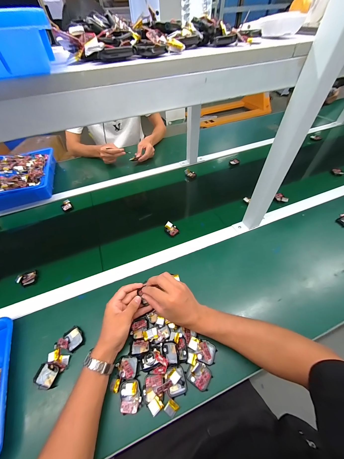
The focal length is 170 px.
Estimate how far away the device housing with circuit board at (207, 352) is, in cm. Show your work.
Edges: (209, 341), (203, 362)
True size ≈ 4.6 cm
Size in the image = √((209 - 203)² + (362 - 341)²) = 22 px
Distance from the camera = focal length × true size / size in the image = 170 × 4.6 / 22 = 35.5 cm
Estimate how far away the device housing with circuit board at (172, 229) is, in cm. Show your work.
Edges: (166, 223), (178, 234)
True size ≈ 5.5 cm
Size in the image = √((178 - 166)² + (234 - 223)²) = 16 px
Distance from the camera = focal length × true size / size in the image = 170 × 5.5 / 16 = 58.4 cm
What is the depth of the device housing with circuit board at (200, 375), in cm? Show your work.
Edges: (189, 366), (209, 384)
True size ≈ 5.3 cm
Size in the image = √((209 - 189)² + (384 - 366)²) = 27 px
Distance from the camera = focal length × true size / size in the image = 170 × 5.3 / 27 = 33.4 cm
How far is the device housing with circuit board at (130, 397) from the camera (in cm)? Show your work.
Edges: (131, 380), (132, 414)
True size ≈ 6.5 cm
Size in the image = √((132 - 131)² + (414 - 380)²) = 34 px
Distance from the camera = focal length × true size / size in the image = 170 × 6.5 / 34 = 32.5 cm
